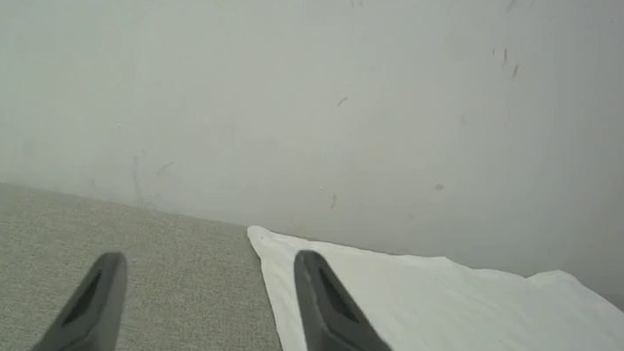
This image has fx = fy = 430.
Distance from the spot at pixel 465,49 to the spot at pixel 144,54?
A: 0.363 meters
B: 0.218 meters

A

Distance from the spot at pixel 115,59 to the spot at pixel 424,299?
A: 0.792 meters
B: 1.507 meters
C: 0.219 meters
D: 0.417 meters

D

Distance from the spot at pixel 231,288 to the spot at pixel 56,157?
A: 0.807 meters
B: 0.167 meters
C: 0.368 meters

C

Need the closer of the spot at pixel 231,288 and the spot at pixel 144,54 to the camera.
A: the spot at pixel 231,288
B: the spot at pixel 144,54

A

